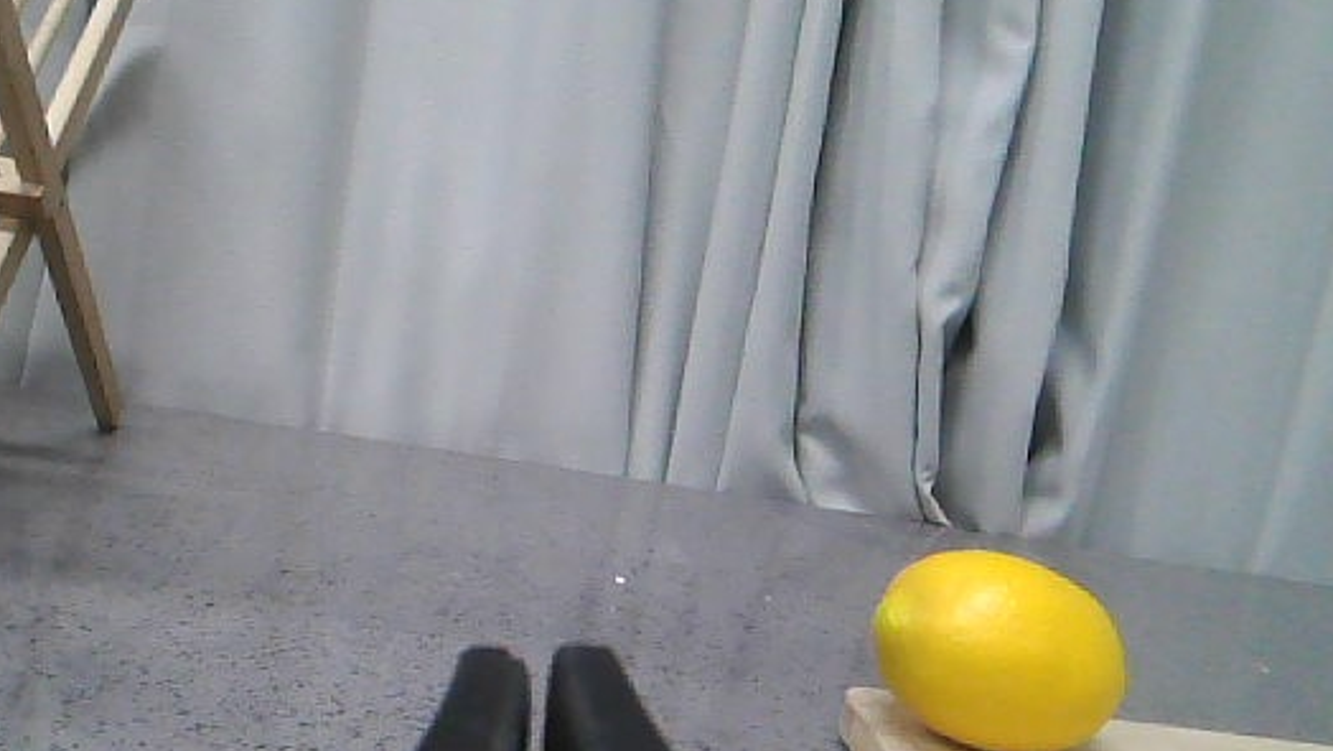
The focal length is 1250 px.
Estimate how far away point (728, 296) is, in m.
0.759
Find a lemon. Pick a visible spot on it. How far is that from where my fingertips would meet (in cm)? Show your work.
Where the fingertips would meet: pixel (536, 735), depth ≈ 11.6 cm
Lemon: pixel (998, 650), depth ≈ 38.8 cm
Forward = object depth - fingertip depth = 38.8 - 11.6 = 27.2 cm
Right of the fingertips ≈ 14.1 cm
Down from the fingertips ≈ 5.0 cm
Total distance = √(forward² + right² + down²) = √(27.2² + 14.1² + 5.0²) = 31.0 cm
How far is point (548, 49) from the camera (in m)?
0.737
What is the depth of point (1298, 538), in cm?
80.0
